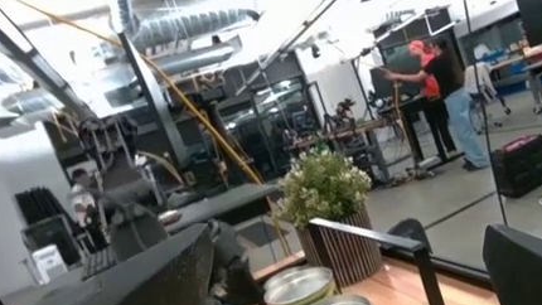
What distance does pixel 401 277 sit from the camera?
0.63m

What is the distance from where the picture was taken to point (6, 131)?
15.958 ft

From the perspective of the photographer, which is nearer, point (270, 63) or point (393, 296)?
point (393, 296)

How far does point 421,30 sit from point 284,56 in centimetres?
171.7

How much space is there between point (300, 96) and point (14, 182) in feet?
11.05

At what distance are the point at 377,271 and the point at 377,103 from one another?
14.181 feet

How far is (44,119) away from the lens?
491.5 centimetres

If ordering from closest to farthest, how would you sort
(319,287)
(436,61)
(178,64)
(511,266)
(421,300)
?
1. (511,266)
2. (319,287)
3. (421,300)
4. (436,61)
5. (178,64)

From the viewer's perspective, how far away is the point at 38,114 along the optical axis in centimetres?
482.2

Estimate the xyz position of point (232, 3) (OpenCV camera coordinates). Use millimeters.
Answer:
(-405, -1630, 4597)

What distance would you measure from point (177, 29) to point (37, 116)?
1891mm

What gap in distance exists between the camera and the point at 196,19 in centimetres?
448.4

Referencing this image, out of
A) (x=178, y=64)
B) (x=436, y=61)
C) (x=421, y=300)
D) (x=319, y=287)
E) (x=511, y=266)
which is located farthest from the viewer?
(x=178, y=64)

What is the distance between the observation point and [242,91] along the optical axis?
5.07 m

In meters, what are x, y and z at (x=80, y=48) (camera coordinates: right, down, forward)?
(-2.026, -1.109, 4.644)

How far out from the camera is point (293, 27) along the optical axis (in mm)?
5093

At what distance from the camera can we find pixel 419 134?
464.0cm

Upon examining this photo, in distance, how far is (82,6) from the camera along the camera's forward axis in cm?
413.7

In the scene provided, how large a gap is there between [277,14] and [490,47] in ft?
8.43

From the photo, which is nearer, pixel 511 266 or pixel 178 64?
pixel 511 266

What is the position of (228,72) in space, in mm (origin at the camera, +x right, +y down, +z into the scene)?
(-499, -974, 5126)

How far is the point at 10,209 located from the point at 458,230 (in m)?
4.71

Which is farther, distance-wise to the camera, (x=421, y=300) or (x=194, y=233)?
(x=421, y=300)
